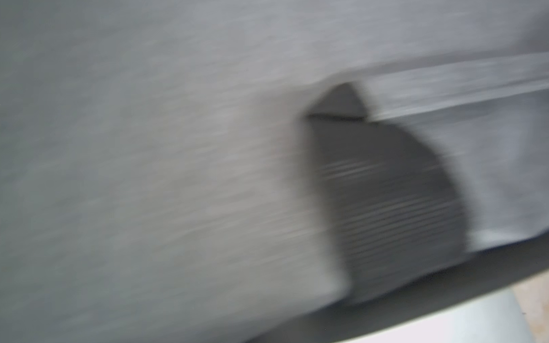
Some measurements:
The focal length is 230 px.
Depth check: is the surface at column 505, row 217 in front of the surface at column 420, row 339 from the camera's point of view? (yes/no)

yes

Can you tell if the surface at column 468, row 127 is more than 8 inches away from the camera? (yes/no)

no

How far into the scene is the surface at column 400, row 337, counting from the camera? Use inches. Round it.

7 inches from the camera.

